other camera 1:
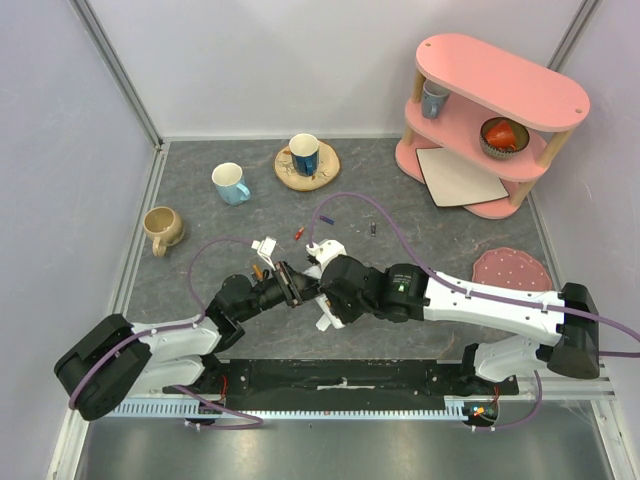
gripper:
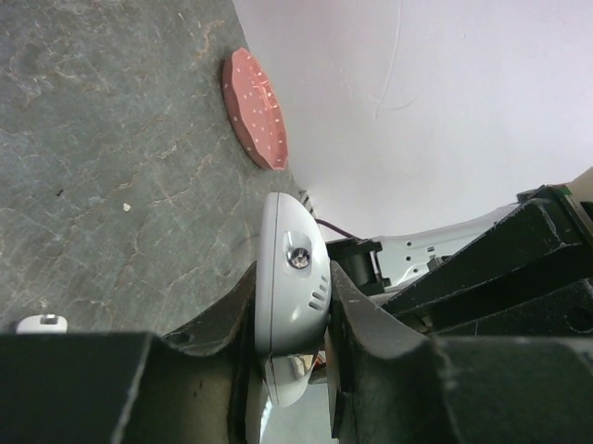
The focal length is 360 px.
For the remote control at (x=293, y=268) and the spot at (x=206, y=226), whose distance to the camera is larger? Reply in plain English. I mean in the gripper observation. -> Farther: the spot at (x=206, y=226)
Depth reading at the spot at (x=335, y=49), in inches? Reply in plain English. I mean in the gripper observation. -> Looks like 26.3 inches.
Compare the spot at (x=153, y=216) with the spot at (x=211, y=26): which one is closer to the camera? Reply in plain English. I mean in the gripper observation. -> The spot at (x=153, y=216) is closer.
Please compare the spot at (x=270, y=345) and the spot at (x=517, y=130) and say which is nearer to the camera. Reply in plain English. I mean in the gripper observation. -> That's the spot at (x=270, y=345).
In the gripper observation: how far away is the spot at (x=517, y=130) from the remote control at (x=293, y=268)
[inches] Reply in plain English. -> They're about 29.0 inches apart.
